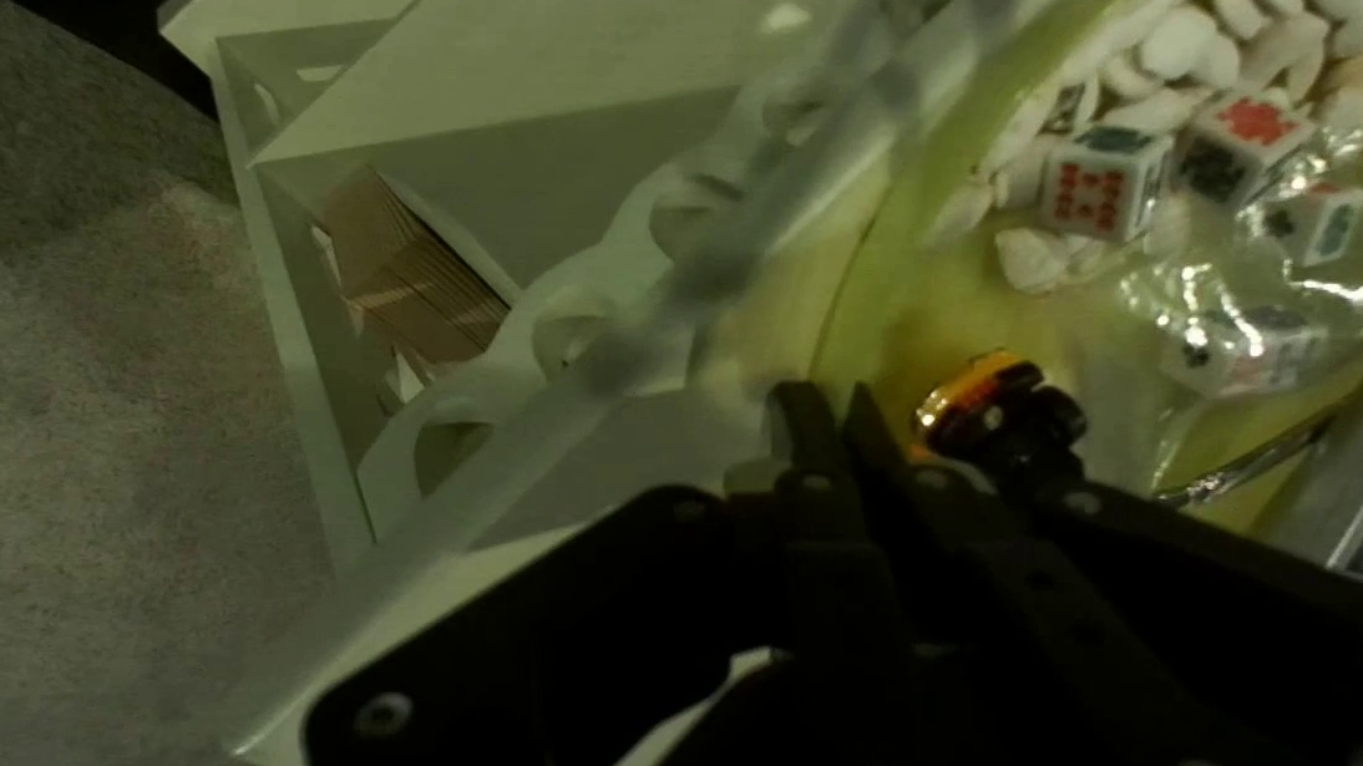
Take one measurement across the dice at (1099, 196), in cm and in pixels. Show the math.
Physical size ≈ 1.9 cm
Opposite edges: (1091, 236), (1114, 127)
Size in the image = √((1114 - 1091)² + (236 - 127)²) = 111 px
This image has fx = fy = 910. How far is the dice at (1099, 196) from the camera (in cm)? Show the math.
Distance from the camera = focal length · physical size / size in the image = 910 · 1.9 / 111 = 15.6 cm
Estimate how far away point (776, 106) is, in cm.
22.5
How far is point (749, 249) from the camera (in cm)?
16.1
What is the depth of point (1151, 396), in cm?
18.9
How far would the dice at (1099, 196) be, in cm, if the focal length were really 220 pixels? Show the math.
Distance from the camera = focal length · physical size / size in the image = 220 · 1.9 / 111 = 3.8 cm
